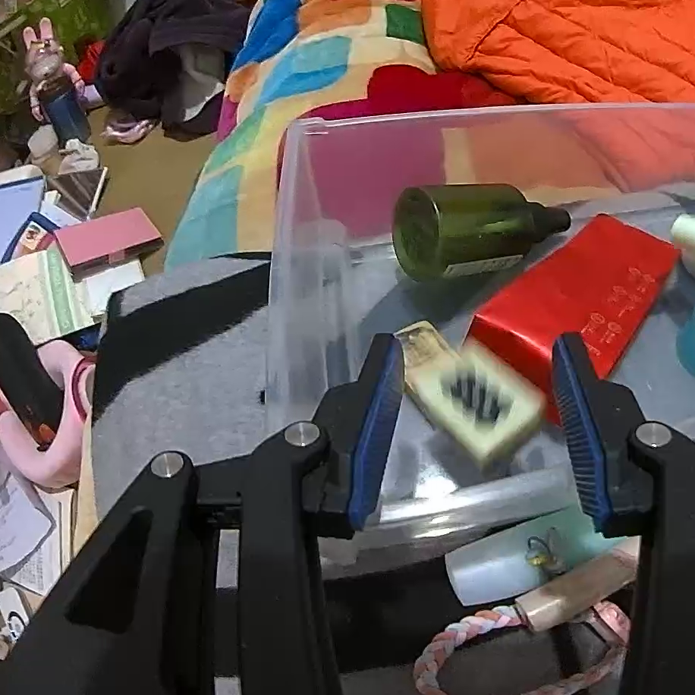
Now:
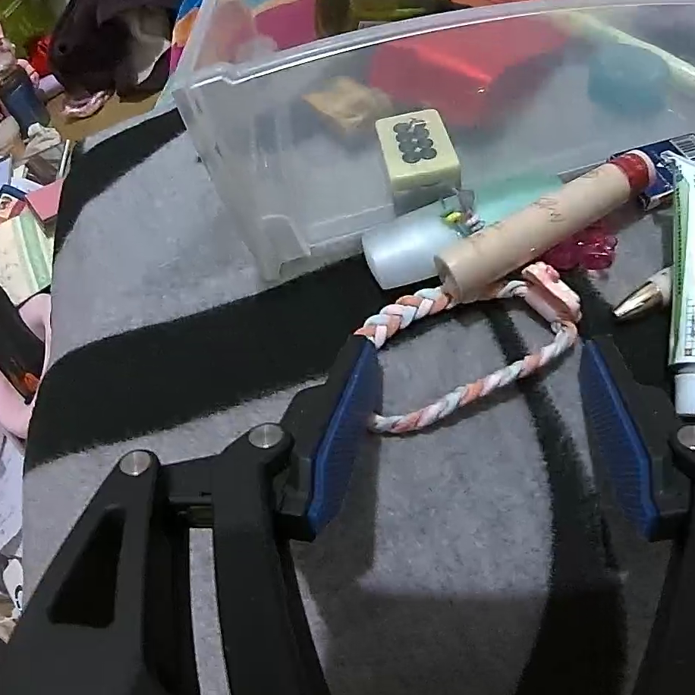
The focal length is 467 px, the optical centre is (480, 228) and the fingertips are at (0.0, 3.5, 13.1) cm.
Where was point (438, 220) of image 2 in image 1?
[522, 557]
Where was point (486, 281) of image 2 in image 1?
[560, 621]
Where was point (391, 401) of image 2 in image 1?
[461, 689]
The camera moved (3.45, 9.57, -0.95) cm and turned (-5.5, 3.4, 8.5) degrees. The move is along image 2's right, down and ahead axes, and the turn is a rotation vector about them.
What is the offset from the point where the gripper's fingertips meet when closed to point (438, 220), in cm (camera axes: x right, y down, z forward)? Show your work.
Same point in image 1: (522, 557)
Lens distortion: too large to triangulate
Depth ≈ 14.5 cm
Right of the camera = (x - centre x) · depth / focal length = (438 - 480) · 14.5 / 467 = -1.3 cm
Down from the camera = (y - centre y) · depth / focal length = (220 - 228) · 14.5 / 467 = -0.2 cm
Offset = (right, down, depth) - fingertips = (-1.3, -0.2, 14.5) - (0.0, 3.5, 13.1) = (-1.3, -3.7, 1.4) cm
Between the fingers? no
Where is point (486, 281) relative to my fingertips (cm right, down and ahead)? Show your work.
Same point in image 1: (560, 621)
Lens distortion: too large to triangulate
Depth ≈ 13.1 cm
Right of the camera = (x - centre x) · depth / focal length = (486 - 480) · 13.1 / 467 = 0.2 cm
Down from the camera = (y - centre y) · depth / focal length = (281 - 228) · 13.1 / 467 = 1.5 cm
Offset = (right, down, depth) - fingertips = (0.2, 1.5, 13.1) - (0.0, 3.5, 13.1) = (0.2, -2.0, 0.0) cm
Between the fingers? no
